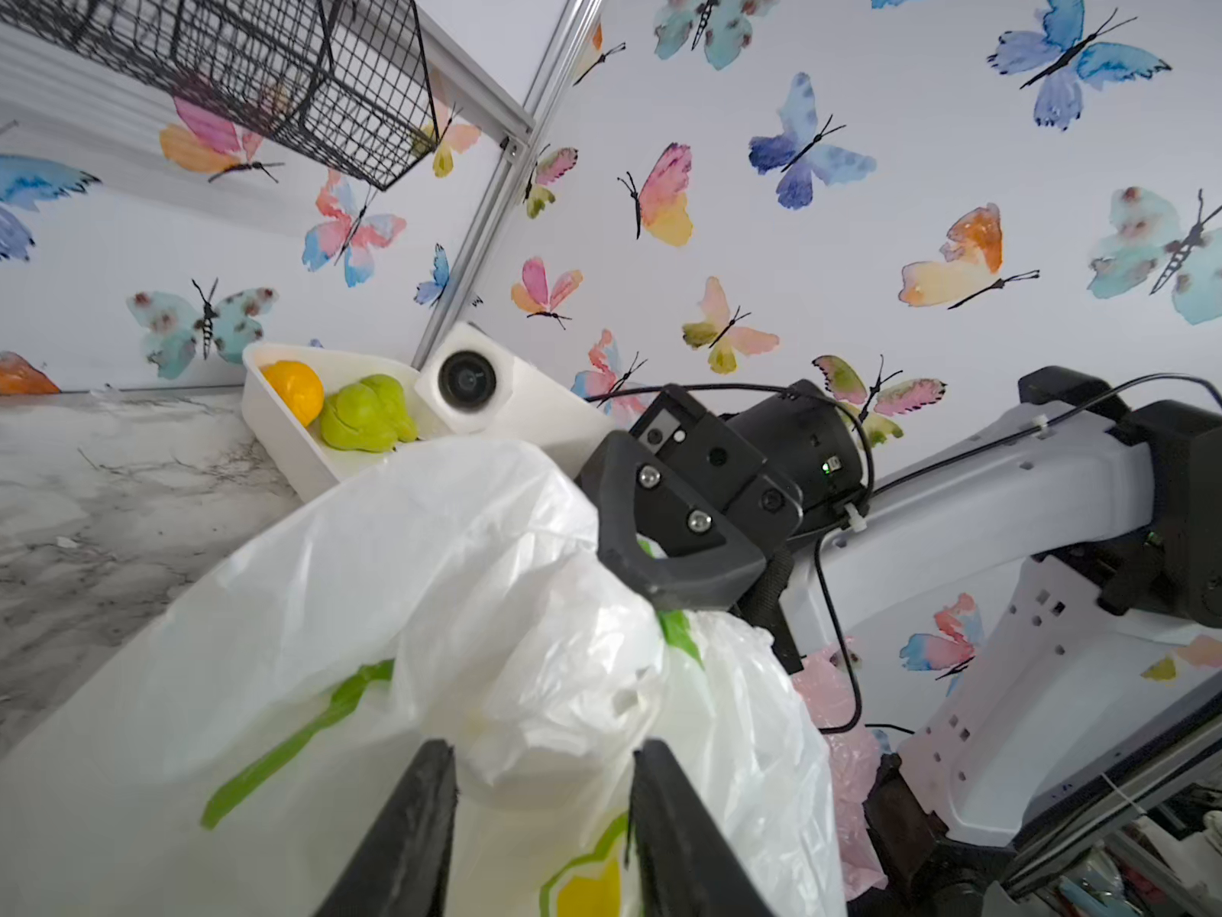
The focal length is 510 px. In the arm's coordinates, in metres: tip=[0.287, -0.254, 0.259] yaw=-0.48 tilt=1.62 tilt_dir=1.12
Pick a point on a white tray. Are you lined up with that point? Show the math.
White tray: at (313, 466)
Spot straight below the gripper: (537, 758)
Error right in the image ≈ -0.128 m
Error up in the image ≈ 0.345 m
Image right, in the arm's axes = (cos(yaw), sin(yaw)) = (cos(-0.48), sin(-0.48)) = (0.887, -0.462)
Image up, in the arm's axes = (-sin(yaw), cos(yaw)) = (0.462, 0.887)
Move = error right · image right + error up · image up = -0.128 · (0.887, -0.462) + 0.345 · (0.462, 0.887) = (0.046, 0.365) m
Target = tip + move = (0.287, -0.254) + (0.046, 0.365) = (0.333, 0.111) m
Length of the move = √(0.046² + 0.365²) = 0.368 m
Lined up (within 0.02 m)? 0.368 ≥ 0.02, so no
